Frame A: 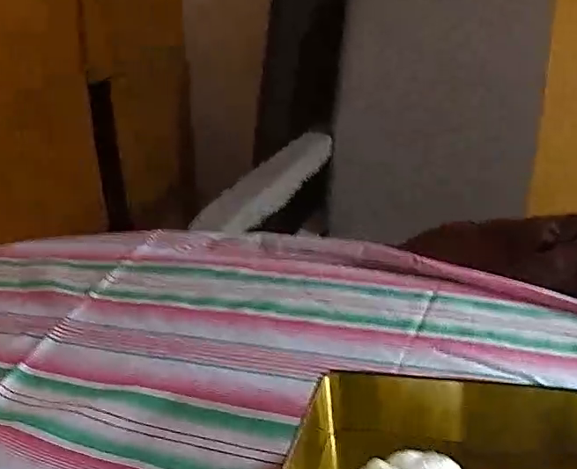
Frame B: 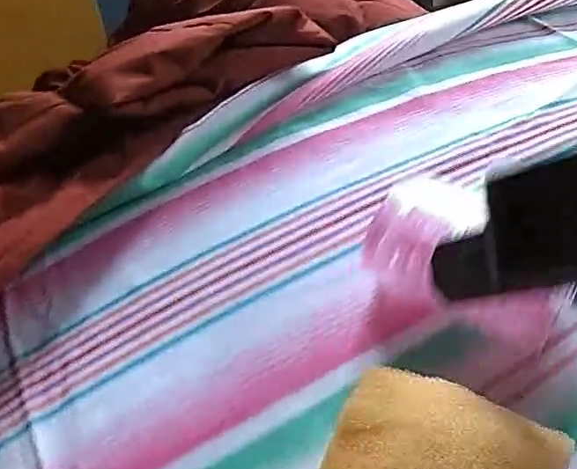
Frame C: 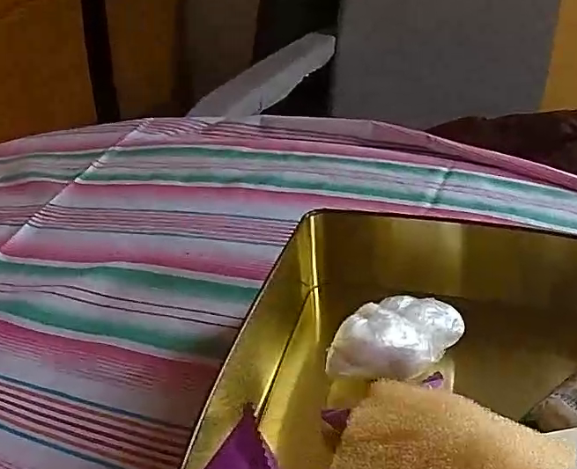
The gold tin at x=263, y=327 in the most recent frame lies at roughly twenty-four centimetres from the camera.
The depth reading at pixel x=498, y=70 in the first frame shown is eighty-nine centimetres.
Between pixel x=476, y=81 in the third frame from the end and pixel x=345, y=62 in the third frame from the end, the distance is twenty-five centimetres.
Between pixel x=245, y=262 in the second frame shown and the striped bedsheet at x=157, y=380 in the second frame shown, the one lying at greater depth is pixel x=245, y=262 in the second frame shown.
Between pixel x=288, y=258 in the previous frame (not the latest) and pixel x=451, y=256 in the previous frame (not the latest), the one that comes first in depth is pixel x=451, y=256 in the previous frame (not the latest).
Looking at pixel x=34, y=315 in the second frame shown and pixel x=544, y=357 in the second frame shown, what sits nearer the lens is pixel x=544, y=357 in the second frame shown.
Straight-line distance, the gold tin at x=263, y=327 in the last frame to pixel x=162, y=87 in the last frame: one hundred seventeen centimetres.
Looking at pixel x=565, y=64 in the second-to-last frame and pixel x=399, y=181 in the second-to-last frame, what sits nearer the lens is pixel x=399, y=181 in the second-to-last frame.
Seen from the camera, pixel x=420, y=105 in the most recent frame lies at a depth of ninety-five centimetres.
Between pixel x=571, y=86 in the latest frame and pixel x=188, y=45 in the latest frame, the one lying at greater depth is pixel x=188, y=45 in the latest frame.
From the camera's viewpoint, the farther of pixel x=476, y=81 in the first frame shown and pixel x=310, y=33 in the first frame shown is pixel x=310, y=33 in the first frame shown.
